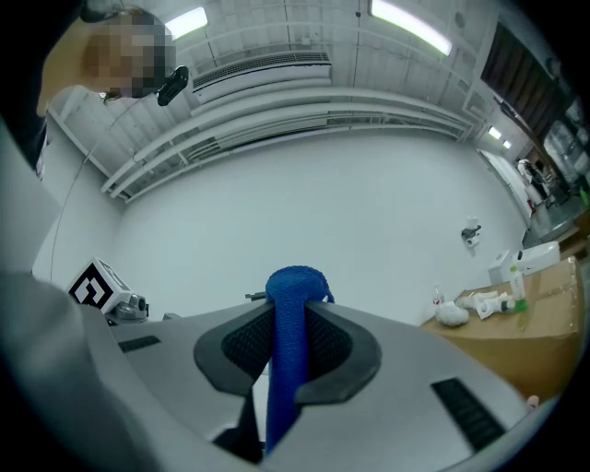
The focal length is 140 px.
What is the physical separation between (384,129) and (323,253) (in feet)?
6.58

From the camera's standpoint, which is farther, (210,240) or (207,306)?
(210,240)

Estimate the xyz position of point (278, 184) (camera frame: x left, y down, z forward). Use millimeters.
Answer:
(114, -405, 1142)

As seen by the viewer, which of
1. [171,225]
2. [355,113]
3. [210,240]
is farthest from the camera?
[355,113]

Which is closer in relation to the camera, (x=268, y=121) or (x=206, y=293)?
(x=206, y=293)

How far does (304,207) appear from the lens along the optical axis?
1.01m

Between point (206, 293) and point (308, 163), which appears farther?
point (308, 163)

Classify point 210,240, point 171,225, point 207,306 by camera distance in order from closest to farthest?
point 207,306, point 210,240, point 171,225

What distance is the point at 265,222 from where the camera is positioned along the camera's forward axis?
3.263 ft

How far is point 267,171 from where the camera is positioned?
1.24 m

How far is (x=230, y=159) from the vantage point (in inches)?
54.98

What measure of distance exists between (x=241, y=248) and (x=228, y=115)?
1.29m

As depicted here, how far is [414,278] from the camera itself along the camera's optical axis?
70.4 cm

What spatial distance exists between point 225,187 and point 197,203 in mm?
313

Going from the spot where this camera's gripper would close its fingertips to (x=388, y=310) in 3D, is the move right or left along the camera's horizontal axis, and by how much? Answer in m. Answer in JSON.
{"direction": "right", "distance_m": 0.569}

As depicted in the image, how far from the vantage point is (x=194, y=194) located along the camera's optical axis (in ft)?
4.06

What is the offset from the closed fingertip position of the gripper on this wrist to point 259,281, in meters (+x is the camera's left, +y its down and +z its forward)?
(0.194, 0.248, 0.708)

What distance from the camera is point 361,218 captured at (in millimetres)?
931

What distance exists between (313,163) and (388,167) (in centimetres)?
74.7

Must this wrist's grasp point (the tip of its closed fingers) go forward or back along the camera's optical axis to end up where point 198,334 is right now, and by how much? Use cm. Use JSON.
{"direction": "back", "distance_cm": 5.5}

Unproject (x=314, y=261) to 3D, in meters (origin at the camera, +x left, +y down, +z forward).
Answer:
(-0.138, 0.177, 0.837)

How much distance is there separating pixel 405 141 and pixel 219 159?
2.38 metres

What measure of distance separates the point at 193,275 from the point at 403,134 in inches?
115.00

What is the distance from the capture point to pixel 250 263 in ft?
2.86

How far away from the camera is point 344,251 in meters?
0.85

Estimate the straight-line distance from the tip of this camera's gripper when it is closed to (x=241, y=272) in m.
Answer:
0.83

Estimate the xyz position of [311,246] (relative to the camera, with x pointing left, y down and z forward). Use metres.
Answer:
(-0.120, 0.090, 0.880)
